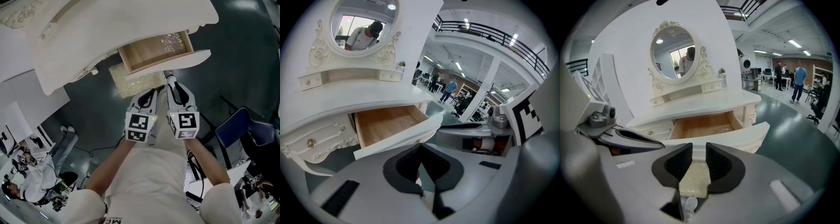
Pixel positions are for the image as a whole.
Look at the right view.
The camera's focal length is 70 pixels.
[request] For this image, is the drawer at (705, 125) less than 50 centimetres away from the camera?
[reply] yes
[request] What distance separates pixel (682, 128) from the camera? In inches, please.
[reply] 16.0 inches
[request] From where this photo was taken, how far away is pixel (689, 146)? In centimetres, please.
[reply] 9.4 centimetres
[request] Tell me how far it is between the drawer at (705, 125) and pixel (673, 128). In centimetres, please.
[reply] 18.1 centimetres
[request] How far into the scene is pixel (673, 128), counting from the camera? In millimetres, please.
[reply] 313 millimetres
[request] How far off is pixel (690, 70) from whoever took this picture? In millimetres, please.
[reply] 557 millimetres
